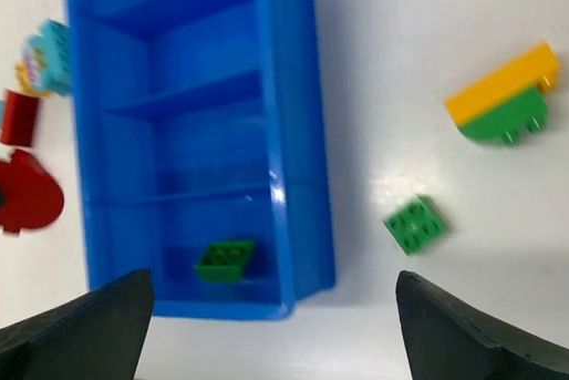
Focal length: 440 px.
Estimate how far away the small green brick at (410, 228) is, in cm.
30.0
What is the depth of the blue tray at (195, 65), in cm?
36.6
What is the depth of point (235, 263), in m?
0.359
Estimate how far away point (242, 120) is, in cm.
37.9
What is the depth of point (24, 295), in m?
0.561
